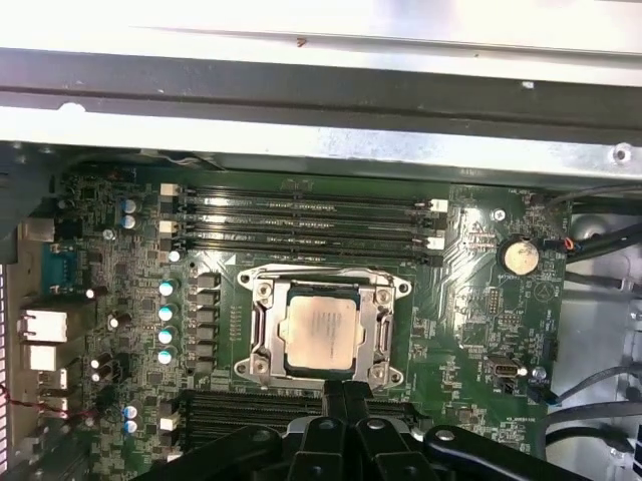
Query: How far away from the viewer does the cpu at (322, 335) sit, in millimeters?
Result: 234 millimeters
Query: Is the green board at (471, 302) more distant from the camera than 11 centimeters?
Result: yes
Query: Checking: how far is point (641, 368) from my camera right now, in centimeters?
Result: 25.4 centimeters
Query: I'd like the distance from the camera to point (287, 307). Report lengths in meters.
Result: 0.235 meters
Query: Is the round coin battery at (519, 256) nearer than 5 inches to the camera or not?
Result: no
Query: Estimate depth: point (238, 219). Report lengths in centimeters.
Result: 23.5 centimeters
